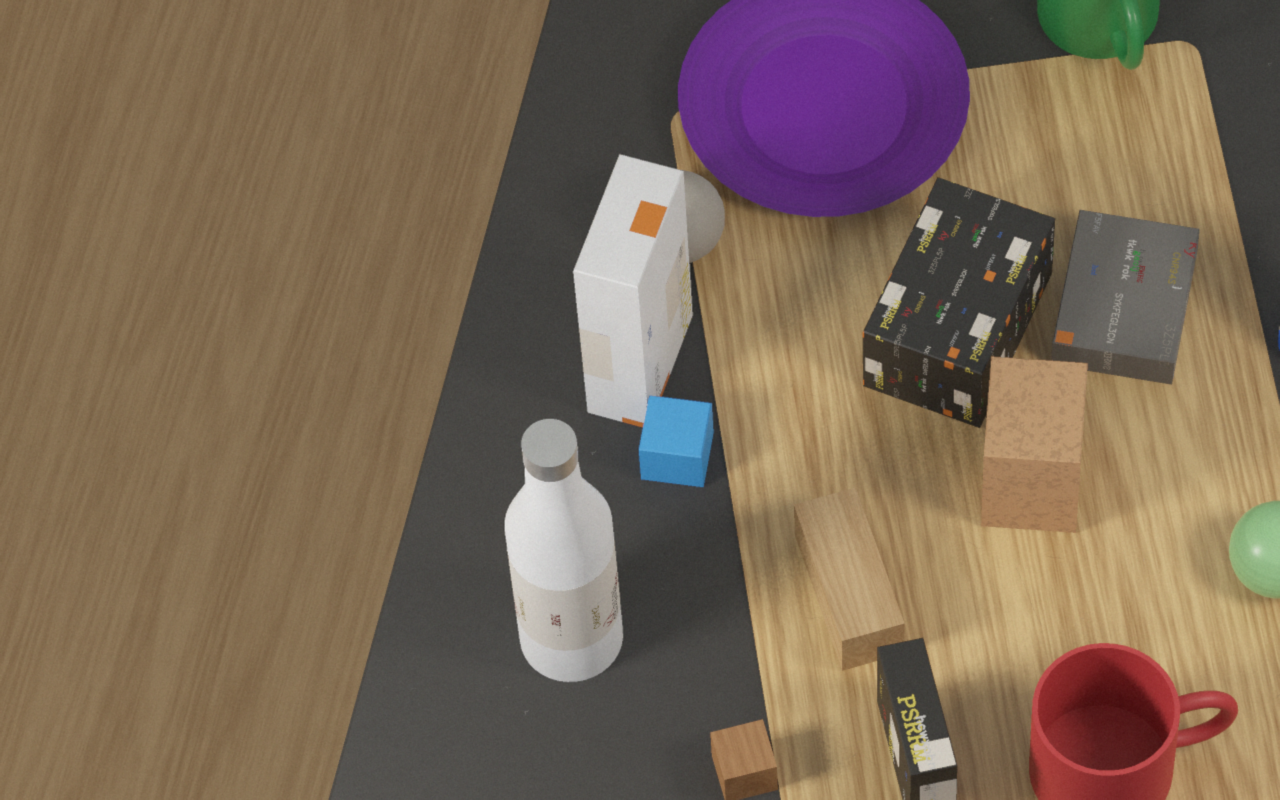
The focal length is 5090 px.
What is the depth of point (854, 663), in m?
2.939
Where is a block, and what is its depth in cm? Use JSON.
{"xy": [848, 577], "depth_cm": 292.9}
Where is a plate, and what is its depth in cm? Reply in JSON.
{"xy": [823, 101], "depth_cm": 313.0}
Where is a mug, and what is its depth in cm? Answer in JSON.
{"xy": [1113, 725], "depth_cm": 291.4}
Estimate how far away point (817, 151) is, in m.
3.113
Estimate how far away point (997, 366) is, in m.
2.938
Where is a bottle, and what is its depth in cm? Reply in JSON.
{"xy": [562, 561], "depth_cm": 282.3}
